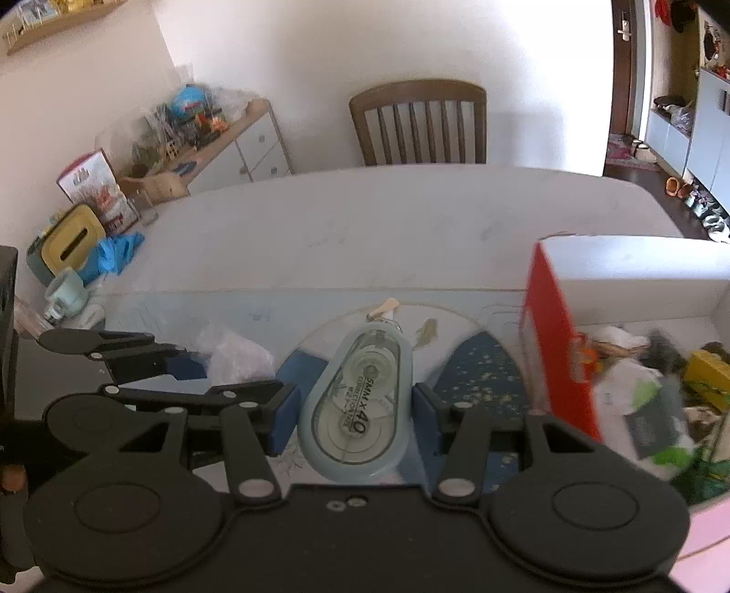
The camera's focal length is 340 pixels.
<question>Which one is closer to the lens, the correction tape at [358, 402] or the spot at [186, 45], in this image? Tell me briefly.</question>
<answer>The correction tape at [358, 402] is closest.</answer>
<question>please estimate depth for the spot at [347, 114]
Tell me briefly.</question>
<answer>The camera is 1094 millimeters from the spot at [347, 114].</answer>
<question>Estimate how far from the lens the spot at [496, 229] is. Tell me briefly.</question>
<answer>About 403 millimeters.</answer>
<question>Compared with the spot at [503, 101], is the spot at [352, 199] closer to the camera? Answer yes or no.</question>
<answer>Yes.</answer>
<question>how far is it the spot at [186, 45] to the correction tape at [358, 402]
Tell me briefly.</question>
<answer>Roughly 1456 millimeters.</answer>
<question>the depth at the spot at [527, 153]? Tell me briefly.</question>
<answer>The spot at [527, 153] sits about 1066 millimeters away.</answer>
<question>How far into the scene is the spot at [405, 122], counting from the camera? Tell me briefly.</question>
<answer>Roughly 1026 millimeters.</answer>
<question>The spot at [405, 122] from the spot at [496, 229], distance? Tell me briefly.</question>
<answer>Best guess: 825 millimeters.</answer>
